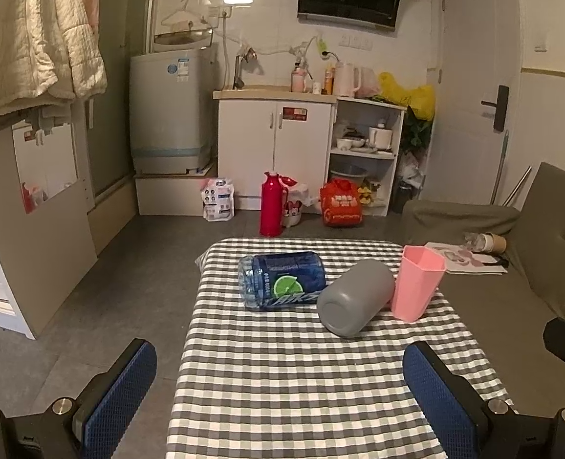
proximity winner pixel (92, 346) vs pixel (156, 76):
Pixel (92, 346).
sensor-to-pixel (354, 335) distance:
0.35 m.
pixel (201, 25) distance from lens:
1.80 m.
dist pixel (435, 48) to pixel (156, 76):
1.99 m.
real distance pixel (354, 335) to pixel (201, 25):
2.30 m.
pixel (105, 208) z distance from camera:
1.48 m.
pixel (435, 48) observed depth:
1.79 m.
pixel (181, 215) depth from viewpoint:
1.89 m.
